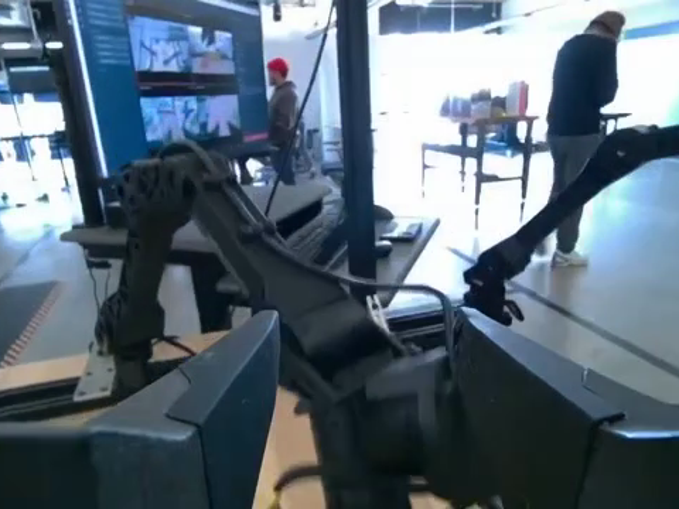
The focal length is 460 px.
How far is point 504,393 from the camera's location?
82 mm

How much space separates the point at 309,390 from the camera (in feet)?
0.983

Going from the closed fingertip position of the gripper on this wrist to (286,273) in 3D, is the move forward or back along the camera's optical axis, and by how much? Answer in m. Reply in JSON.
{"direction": "forward", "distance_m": 0.241}

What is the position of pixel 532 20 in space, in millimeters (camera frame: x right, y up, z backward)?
(1813, 2202, -4358)

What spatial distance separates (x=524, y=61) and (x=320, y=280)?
486.7cm

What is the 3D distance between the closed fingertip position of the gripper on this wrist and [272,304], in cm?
22.5

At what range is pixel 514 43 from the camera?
14.644 feet

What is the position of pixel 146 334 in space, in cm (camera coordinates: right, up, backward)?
(-27.6, -11.4, -64.2)

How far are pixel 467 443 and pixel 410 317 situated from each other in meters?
0.610

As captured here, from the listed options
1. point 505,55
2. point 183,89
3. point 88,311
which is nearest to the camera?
point 183,89

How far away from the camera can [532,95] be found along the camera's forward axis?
4488 mm

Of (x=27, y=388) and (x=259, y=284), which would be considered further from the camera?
(x=27, y=388)

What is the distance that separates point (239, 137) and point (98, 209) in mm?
475

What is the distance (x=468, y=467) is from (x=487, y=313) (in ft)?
2.048

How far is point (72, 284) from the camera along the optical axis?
10.999ft

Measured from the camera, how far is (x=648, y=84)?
4388 millimetres

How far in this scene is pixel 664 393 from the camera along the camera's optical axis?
201.4 cm

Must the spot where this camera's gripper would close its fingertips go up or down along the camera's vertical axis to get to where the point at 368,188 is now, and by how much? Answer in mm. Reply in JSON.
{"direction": "up", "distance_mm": 117}

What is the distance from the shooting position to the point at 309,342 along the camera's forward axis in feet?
1.007

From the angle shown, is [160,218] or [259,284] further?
[160,218]

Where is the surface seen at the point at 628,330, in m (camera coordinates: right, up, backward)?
(1.579, -0.414, -2.532)

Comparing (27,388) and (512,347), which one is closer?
(512,347)

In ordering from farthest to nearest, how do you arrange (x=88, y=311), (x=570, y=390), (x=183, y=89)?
(x=88, y=311) → (x=183, y=89) → (x=570, y=390)

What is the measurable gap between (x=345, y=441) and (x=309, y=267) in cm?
13.3

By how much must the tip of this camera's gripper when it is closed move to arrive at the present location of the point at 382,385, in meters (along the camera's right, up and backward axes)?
(0.019, -0.058, -0.164)

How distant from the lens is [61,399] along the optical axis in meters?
0.643

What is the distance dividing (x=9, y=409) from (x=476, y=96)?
450.9 centimetres
